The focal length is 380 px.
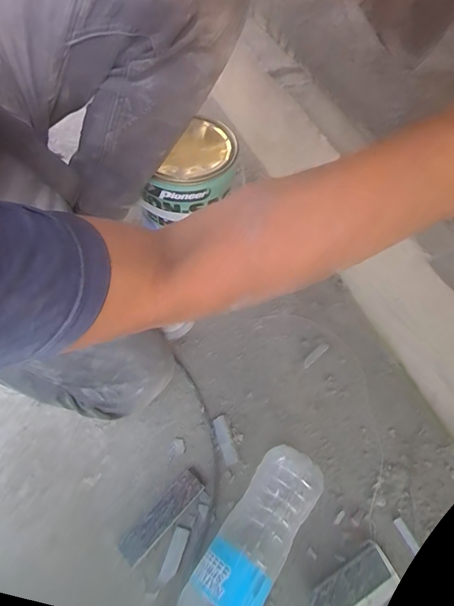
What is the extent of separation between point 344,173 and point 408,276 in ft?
1.212

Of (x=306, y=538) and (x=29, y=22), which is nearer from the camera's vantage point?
(x=29, y=22)

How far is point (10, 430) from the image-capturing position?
52.9 centimetres

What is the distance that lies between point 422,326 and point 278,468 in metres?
0.278

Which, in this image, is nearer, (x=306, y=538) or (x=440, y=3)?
(x=440, y=3)

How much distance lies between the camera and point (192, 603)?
39.1cm

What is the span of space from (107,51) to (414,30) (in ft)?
0.896

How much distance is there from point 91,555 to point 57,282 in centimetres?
44.3

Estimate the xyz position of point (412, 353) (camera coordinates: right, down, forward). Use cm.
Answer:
(27.5, 7.4, 56.4)

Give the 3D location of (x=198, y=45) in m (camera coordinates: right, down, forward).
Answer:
(-0.026, -0.237, 0.350)

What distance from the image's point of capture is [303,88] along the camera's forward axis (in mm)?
670

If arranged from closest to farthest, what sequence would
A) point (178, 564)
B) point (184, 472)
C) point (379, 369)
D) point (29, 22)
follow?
point (29, 22) → point (178, 564) → point (184, 472) → point (379, 369)

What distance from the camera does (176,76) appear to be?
1.218ft

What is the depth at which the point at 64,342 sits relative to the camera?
211 millimetres

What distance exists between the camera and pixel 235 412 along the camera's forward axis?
1.819 feet

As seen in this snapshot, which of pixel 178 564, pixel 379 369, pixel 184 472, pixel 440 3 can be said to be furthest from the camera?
pixel 379 369

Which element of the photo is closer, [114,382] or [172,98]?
[172,98]

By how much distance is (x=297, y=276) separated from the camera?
0.224 metres

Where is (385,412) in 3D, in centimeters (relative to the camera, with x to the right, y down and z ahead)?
(23.7, 16.4, 56.8)

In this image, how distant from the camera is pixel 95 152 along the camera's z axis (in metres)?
0.449

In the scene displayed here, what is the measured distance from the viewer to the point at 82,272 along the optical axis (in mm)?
192

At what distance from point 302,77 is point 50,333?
26.96 inches

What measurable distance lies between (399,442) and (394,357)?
5.23 inches
